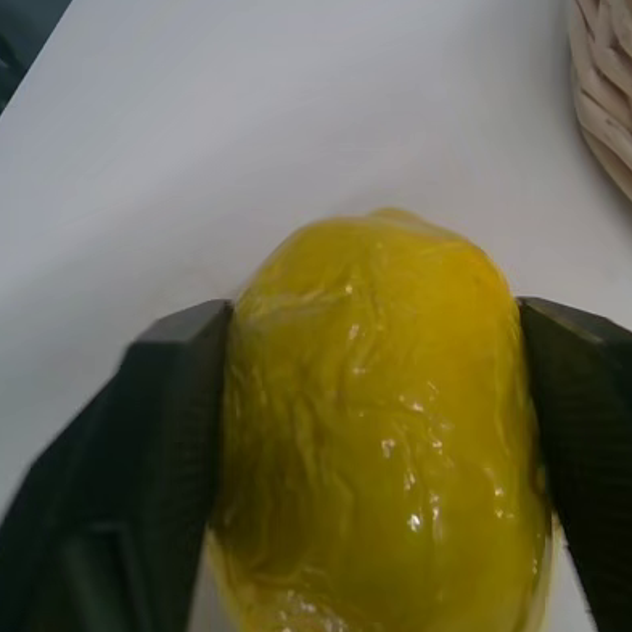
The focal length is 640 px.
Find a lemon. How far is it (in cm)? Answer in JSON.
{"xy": [380, 520], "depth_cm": 7.0}
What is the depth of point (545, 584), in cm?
8.1
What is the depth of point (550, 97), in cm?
16.9
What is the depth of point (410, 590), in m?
0.069
